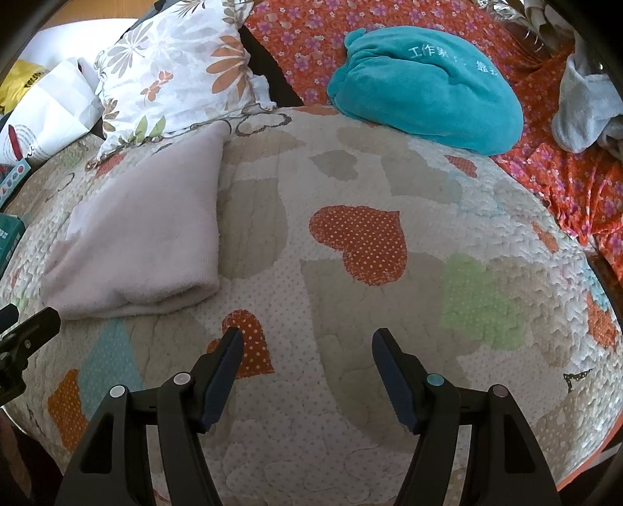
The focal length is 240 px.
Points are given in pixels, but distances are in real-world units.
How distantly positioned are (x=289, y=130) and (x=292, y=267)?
0.263 meters

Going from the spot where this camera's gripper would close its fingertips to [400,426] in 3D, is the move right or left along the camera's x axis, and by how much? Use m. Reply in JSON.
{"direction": "right", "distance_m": 0.049}

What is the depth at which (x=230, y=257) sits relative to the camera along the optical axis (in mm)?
179

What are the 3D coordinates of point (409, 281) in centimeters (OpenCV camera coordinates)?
(7.5, 1.0, 16.5)

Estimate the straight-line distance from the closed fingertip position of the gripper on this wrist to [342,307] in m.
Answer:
0.033

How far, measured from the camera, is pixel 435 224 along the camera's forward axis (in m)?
0.207

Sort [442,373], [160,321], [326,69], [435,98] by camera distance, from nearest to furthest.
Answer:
1. [442,373]
2. [160,321]
3. [435,98]
4. [326,69]

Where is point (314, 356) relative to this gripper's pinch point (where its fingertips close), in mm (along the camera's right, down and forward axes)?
(3, 14, 2)

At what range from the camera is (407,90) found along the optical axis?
0.262 meters

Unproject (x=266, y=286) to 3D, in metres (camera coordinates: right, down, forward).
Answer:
(-0.028, 0.013, 0.163)

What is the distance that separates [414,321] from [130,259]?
0.199m

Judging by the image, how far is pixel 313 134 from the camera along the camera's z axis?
31.9 cm

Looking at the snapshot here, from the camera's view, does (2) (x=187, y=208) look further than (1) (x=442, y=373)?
Yes

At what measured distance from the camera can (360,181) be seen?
0.809 ft

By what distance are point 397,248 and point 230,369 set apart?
0.154m

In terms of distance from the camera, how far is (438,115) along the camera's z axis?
27.1 cm

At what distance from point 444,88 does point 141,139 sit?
1.900ft

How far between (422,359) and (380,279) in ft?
0.211

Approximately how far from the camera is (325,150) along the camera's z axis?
0.288 meters

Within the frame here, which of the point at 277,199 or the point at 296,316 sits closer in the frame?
the point at 296,316

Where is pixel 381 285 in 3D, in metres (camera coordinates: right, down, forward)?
(0.052, 0.013, 0.162)

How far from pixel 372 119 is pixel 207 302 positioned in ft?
1.225

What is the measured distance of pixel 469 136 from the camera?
0.922 ft

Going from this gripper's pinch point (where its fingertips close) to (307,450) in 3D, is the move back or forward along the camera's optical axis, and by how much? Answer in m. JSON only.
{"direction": "back", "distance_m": 0.033}

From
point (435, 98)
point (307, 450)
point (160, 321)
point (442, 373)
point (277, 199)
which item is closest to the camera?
point (307, 450)

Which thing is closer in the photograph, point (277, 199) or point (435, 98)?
point (277, 199)

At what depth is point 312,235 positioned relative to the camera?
0.640 feet
